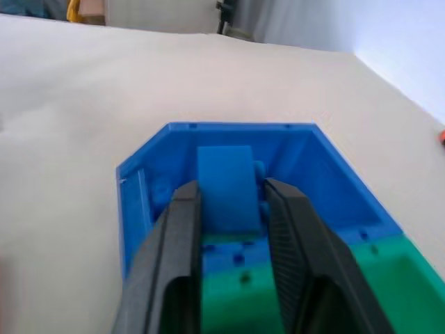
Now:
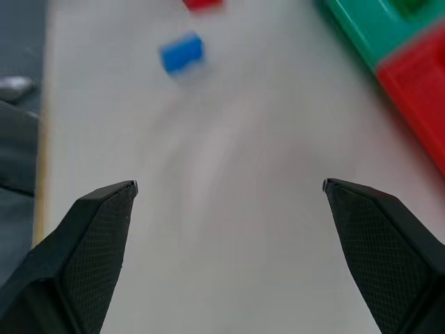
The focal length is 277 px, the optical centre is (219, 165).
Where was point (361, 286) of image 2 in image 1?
on the gripper
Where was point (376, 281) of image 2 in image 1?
on the gripper
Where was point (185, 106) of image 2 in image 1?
out of view
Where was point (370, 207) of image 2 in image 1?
on the gripper
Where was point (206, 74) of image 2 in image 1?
out of view
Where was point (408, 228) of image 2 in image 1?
on the gripper
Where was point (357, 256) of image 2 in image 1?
on the gripper
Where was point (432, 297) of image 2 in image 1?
on the gripper
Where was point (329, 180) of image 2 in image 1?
on the gripper
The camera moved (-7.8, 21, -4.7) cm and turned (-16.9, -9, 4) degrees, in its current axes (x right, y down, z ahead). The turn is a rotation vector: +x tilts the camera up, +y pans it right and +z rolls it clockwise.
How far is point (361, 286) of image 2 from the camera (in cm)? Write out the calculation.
In image 1: it moves with the camera, so can't triangulate
Depth ~ 7.7 cm
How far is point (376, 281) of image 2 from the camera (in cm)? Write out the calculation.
In image 1: it moves with the camera, so can't triangulate
Depth ~ 7.0 cm
